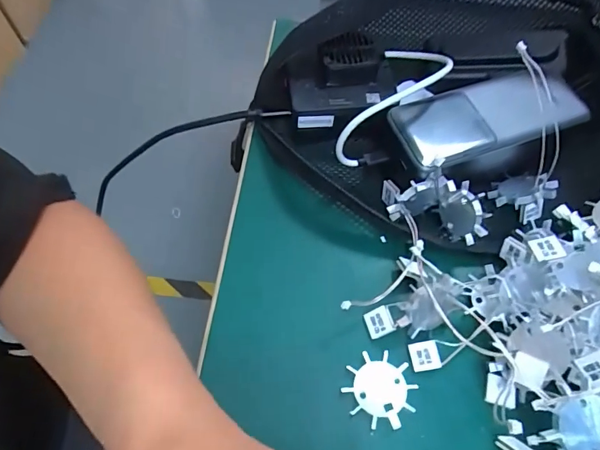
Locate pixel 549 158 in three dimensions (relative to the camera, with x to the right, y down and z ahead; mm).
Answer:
(166, -44, 285)

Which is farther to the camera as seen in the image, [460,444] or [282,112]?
[282,112]

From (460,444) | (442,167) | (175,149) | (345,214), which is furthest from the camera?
(175,149)

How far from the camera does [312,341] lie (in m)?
0.265

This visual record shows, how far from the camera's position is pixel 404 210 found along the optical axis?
0.905ft

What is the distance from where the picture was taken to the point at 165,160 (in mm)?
385

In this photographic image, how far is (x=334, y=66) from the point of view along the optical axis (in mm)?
302

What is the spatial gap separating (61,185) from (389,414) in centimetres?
26.5

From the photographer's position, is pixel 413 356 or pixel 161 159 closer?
pixel 413 356

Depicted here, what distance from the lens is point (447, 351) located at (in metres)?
0.248

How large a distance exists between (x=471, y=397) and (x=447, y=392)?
0.014m

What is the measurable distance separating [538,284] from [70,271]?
27.2cm

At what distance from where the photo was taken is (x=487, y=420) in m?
0.236

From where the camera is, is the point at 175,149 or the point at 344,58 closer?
the point at 344,58

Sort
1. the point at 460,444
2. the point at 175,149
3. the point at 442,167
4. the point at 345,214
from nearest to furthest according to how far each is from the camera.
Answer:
the point at 460,444 < the point at 442,167 < the point at 345,214 < the point at 175,149

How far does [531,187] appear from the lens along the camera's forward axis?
0.927ft

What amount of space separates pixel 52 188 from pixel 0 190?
0.122 ft

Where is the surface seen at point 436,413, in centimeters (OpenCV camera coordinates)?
(7.5, 10.4, 23.6)

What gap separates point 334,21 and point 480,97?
12.5 centimetres

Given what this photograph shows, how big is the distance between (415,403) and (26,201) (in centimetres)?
26.5

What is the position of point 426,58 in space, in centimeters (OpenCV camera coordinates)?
(9.2, -12.1, 31.2)

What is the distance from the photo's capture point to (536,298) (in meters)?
0.250

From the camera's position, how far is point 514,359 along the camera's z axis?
0.744 feet
